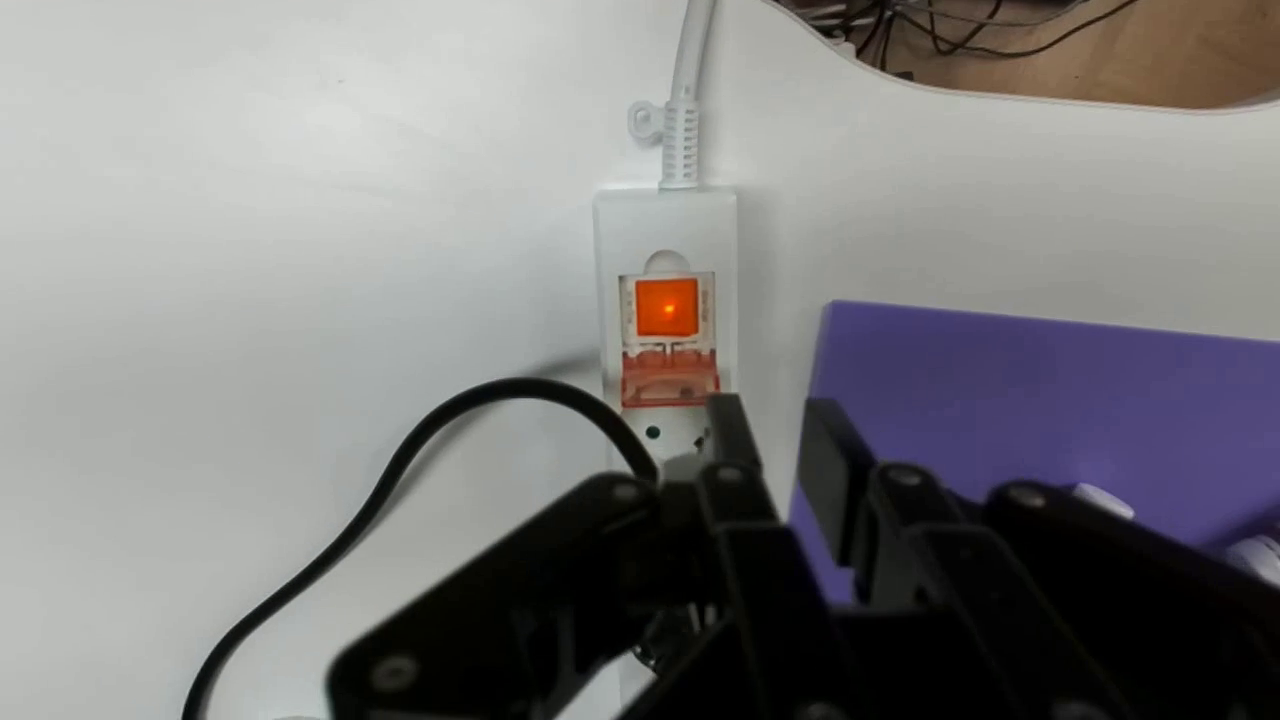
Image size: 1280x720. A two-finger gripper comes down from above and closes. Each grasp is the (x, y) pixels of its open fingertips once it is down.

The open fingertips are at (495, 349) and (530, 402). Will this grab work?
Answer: Yes

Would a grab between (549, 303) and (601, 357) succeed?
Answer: No

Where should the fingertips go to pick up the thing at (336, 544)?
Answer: [[404, 386], [456, 456]]

